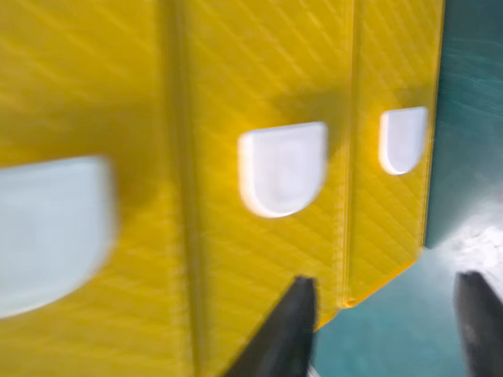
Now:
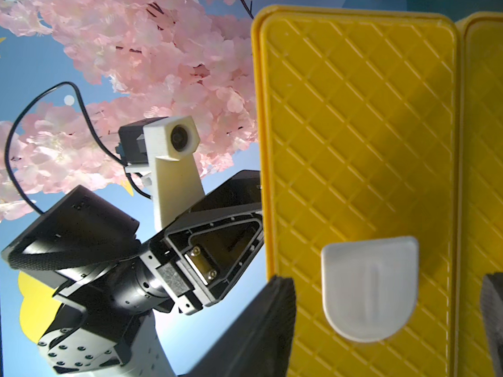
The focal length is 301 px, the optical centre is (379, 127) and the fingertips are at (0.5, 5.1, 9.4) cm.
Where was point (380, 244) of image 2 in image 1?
[23, 174]
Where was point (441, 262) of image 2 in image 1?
[153, 189]
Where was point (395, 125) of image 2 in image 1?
[44, 6]
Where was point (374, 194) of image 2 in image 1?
[15, 107]
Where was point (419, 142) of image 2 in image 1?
[94, 34]
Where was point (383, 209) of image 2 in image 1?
[37, 126]
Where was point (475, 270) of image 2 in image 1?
[207, 194]
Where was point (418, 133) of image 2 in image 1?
[91, 22]
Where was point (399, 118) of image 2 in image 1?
out of view
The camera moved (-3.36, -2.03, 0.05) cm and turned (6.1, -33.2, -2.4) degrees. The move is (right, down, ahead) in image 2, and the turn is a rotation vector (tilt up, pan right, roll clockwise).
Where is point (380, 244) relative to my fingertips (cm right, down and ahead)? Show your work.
Same point in image 1: (23, 174)
Lens distortion: small
With the camera's turn undone = (23, 174) rotated by (-6.1, 33.2, 2.4) degrees = (285, 180)
Shift in x = 285 - 380 = -95 px
Pixels from centre = 285 - 379 = -94 px
Depth = (focal length * move right - pixels from centre * move ahead) / shift = (301 * (-3.36) - (-94) * 0.05) / (-95) = (-1011.36 - (-4.7)) / (-95) = -1006.66 / (-95) = 10.6 cm
Right of the camera: about 0.1 cm
Down from the camera: about 3.9 cm
Offset = (right, down, depth) - fingertips = (0.1, 3.9, 10.6) - (0.5, 5.1, 9.4) = (-0.4, -1.2, 1.2) cm
Between the fingers? no
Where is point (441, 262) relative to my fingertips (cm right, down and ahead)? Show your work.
Same point in image 1: (153, 189)
Lens distortion: small
With the camera's turn undone = (153, 189) rotated by (-6.1, 33.2, 2.4) degrees = (355, 203)
Shift in x = 355 - 441 = -86 px
Pixels from centre = 355 - 379 = -24 px
Depth = (focal length * move right - pixels from centre * move ahead) / shift = (301 * (-3.36) - (-24) * 0.05) / (-86) = (-1011.36 - (-1.2)) / (-86) = -1010.16 / (-86) = 11.7 cm
Right of the camera: about 2.4 cm
Down from the camera: about 4.9 cm
Offset = (right, down, depth) - fingertips = (2.4, 4.9, 11.7) - (0.5, 5.1, 9.4) = (1.9, -0.2, 2.3) cm
Between the fingers? no
